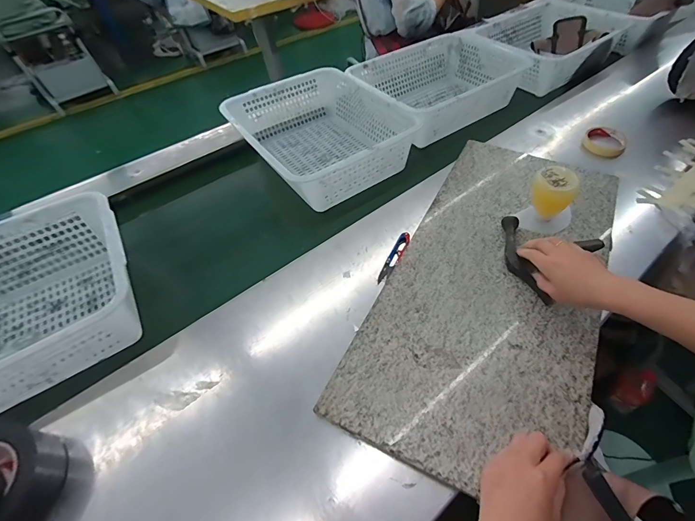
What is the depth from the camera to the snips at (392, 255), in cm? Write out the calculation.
Edges: (408, 232), (379, 284)
Actual size across the line of sight ≈ 9.7 cm
Apparent size = √((408 - 379)² + (284 - 232)²) = 60 px
Focal length ≈ 360 px
Depth = focal length × actual size / apparent size = 360 × 9.7 / 60 = 58.2 cm
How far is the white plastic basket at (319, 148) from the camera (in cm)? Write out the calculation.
Edges: (220, 105), (419, 127)
Actual size across the line of sight ≈ 44.9 cm
Apparent size = √((419 - 220)² + (127 - 105)²) = 200 px
Depth = focal length × actual size / apparent size = 360 × 44.9 / 200 = 80.8 cm
